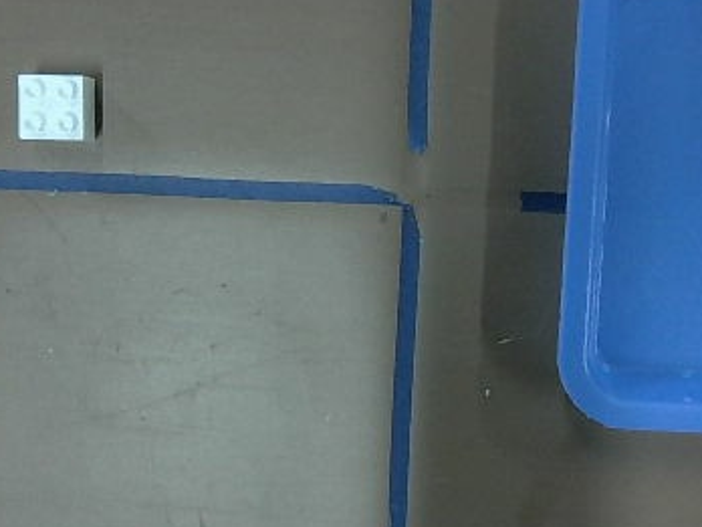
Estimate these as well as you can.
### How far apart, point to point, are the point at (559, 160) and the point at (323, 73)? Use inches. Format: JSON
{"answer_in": 5.1}

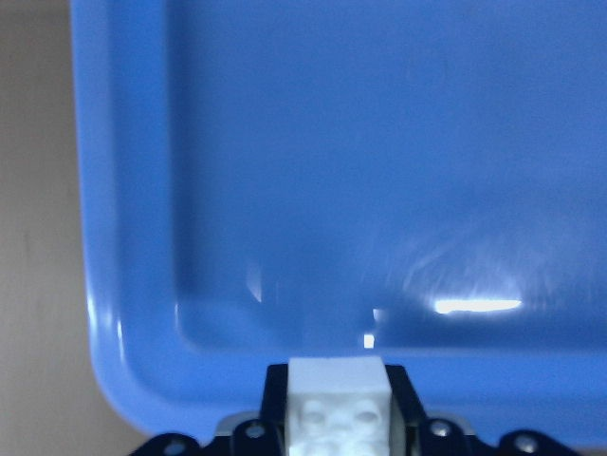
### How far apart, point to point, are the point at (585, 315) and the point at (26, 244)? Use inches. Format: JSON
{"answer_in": 10.1}

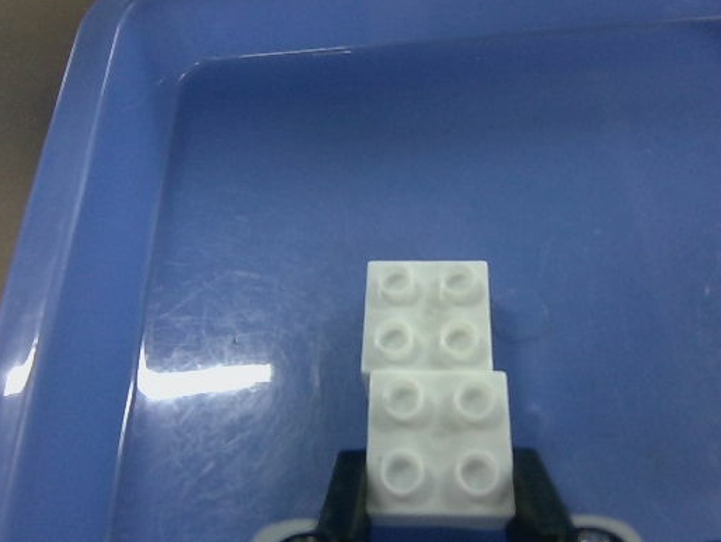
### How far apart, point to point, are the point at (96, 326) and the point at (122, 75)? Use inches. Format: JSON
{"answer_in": 3.5}

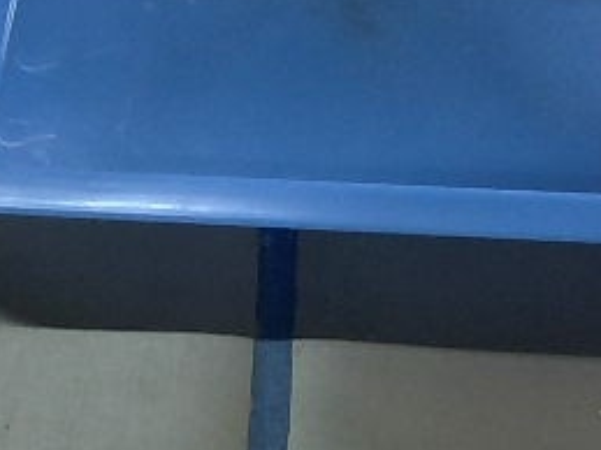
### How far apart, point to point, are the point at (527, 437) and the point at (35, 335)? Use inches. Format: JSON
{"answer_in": 5.0}

